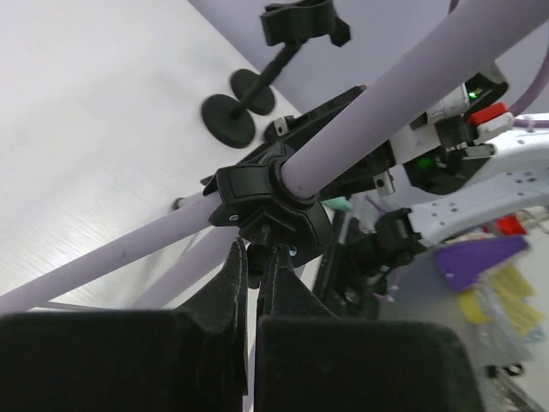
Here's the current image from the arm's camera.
**Approach-axis distance from fingertips to the lilac pole at (481, 29), please.**
~2.3 cm

**What's the lateral misalignment of the lilac pole at (481, 29) relative to the jaws?**
6.7 cm right

